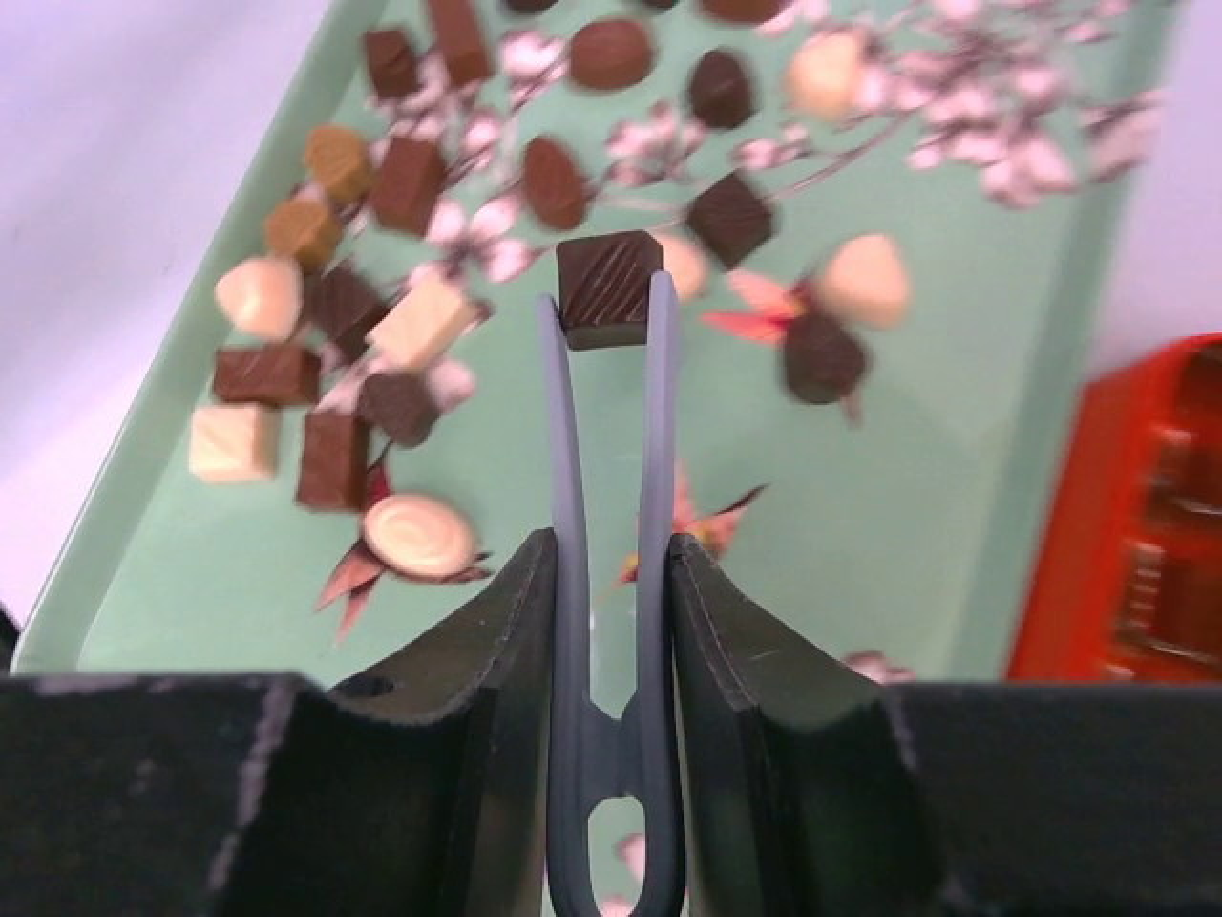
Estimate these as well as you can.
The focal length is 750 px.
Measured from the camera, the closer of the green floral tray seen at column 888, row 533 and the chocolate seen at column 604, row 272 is the chocolate.
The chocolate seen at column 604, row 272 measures 2cm across.
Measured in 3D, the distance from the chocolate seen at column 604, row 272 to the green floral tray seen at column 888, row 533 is 14cm.
